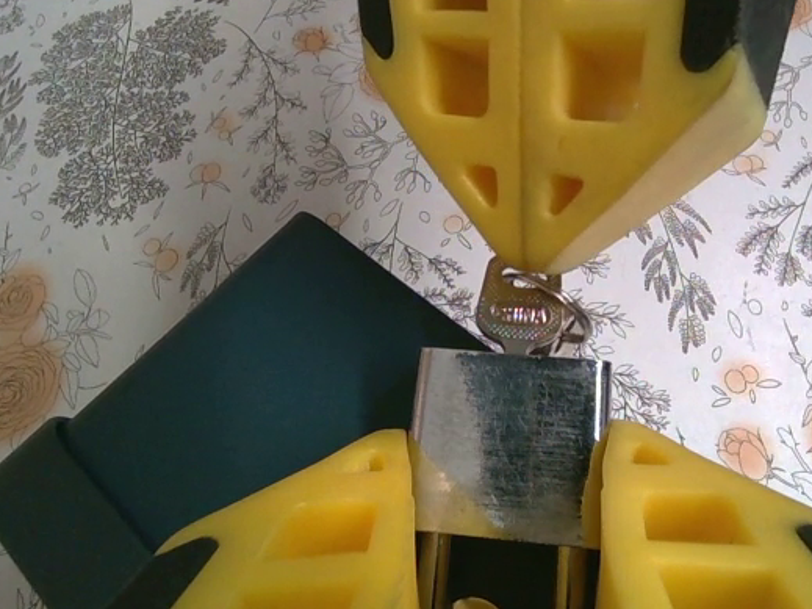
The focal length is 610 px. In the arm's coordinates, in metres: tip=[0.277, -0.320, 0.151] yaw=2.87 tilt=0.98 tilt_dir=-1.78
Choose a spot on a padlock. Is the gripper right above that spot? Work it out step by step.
Padlock: pixel (509, 431)
Where the gripper would land: (505, 463)
Error right in the image ≈ 0.002 m
Error up in the image ≈ 0.003 m
Image right, in the arm's axes = (cos(yaw), sin(yaw)) = (cos(2.87), sin(2.87)) = (-0.963, 0.268)
Image up, in the arm's axes = (-sin(yaw), cos(yaw)) = (-0.268, -0.963)
Move = error right × image right + error up × image up = 0.002 × (-0.963, 0.268) + 0.003 × (-0.268, -0.963) = (-0.003, -0.002) m
Goal = tip + move = (0.277, -0.320) + (-0.003, -0.002) = (0.274, -0.322) m
Distance to move = √((-0.003)² + (-0.002)²) = 0.004 m
Lined up (within 0.02 m)? 0.004 < 0.02, so yes
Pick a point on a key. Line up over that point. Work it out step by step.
Key: pixel (526, 318)
Where the gripper would land: (505, 463)
Error right in the image ≈ 0.005 m
Error up in the image ≈ 0.020 m
Image right, in the arm's axes = (cos(yaw), sin(yaw)) = (cos(2.87), sin(2.87)) = (-0.963, 0.268)
Image up, in the arm's axes = (-sin(yaw), cos(yaw)) = (-0.268, -0.963)
Move = error right × image right + error up × image up = 0.005 × (-0.963, 0.268) + 0.020 × (-0.268, -0.963) = (-0.010, -0.018) m
Goal = tip + move = (0.277, -0.320) + (-0.010, -0.018) = (0.267, -0.338) m
Distance to move = √((-0.010)² + (-0.018)²) = 0.021 m
Already lined up (within 0.02 m)? 0.021 ≥ 0.02, so no
